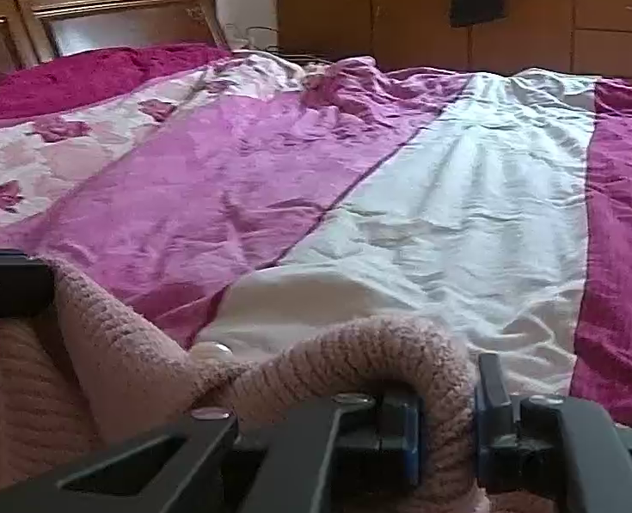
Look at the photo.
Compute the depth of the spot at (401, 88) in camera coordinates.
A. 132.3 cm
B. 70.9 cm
A
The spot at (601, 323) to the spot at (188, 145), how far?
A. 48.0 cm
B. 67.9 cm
B
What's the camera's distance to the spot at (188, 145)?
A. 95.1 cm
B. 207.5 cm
A
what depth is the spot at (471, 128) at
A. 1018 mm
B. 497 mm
A
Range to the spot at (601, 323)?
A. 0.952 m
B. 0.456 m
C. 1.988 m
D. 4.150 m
B
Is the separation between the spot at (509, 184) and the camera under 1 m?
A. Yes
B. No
A
